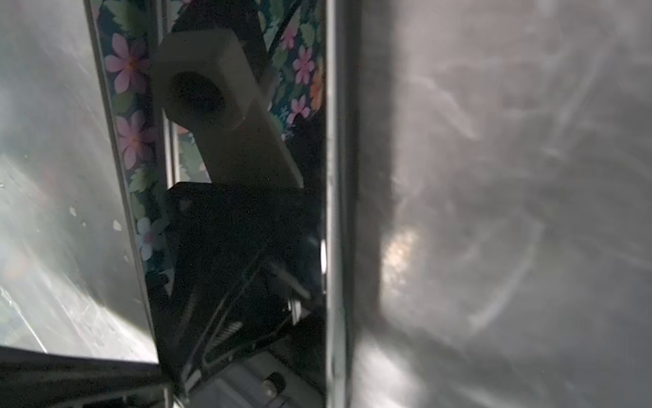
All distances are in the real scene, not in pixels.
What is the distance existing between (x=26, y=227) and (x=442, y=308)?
0.616 ft

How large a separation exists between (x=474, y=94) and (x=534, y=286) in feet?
0.123

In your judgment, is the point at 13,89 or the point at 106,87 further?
the point at 13,89

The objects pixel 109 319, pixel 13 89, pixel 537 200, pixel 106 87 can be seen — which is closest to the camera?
pixel 537 200

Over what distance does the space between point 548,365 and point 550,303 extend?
0.55 inches

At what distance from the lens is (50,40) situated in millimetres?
122

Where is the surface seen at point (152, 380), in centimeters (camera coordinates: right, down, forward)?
(-5.9, 5.6, 12.3)

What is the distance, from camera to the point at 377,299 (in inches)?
3.89

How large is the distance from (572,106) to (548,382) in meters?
0.054

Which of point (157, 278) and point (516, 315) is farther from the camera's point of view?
point (157, 278)

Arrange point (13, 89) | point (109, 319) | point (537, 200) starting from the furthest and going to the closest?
point (109, 319) > point (13, 89) > point (537, 200)

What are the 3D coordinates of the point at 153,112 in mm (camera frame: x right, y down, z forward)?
(-47, -23, 102)

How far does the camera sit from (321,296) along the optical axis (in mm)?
93

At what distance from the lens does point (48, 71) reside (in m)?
0.128

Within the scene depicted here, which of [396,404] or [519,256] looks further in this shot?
[396,404]

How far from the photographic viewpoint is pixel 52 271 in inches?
6.83

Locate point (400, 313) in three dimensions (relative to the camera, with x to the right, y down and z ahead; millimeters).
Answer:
(18, 25, 98)

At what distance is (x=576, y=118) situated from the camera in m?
0.071

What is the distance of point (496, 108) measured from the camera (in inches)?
2.97

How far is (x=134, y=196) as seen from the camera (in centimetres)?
10.6

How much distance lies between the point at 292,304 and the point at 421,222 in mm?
36

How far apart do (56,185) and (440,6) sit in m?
0.151

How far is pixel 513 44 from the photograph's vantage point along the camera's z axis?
7.2 cm
